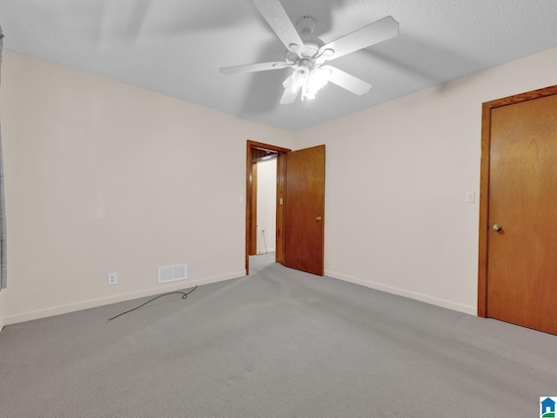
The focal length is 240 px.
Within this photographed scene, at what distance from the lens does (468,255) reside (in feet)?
7.75

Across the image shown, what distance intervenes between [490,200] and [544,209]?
0.35 metres

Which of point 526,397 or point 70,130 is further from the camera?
point 70,130

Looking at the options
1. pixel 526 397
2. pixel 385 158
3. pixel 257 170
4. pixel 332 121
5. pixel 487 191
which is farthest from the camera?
pixel 257 170

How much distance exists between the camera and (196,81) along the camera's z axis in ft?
8.39

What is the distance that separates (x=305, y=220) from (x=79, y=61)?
3.21 metres

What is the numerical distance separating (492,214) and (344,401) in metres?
2.13

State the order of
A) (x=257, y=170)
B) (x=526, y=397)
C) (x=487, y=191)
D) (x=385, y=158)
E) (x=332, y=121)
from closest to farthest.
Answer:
(x=526, y=397), (x=487, y=191), (x=385, y=158), (x=332, y=121), (x=257, y=170)

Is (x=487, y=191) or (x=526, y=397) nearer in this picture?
(x=526, y=397)

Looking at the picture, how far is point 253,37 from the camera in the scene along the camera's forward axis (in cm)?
184

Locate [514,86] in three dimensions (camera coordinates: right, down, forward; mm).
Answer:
(2076, -1075, 2112)

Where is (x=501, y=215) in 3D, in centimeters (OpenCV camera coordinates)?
(204, 6, 219)

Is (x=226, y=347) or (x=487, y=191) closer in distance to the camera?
(x=226, y=347)

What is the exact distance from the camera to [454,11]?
62.3 inches

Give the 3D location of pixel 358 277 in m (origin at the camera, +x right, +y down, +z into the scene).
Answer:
(1.09, 0.93, 3.28)

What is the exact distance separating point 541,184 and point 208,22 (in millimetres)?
2907

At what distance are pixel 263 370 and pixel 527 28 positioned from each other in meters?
2.99

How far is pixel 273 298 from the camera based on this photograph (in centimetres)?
276

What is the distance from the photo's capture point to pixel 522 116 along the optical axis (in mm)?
2090

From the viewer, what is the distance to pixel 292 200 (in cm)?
417

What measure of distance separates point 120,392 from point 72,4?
94.2 inches

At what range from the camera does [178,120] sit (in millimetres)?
3025

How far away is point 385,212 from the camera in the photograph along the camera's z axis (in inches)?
119
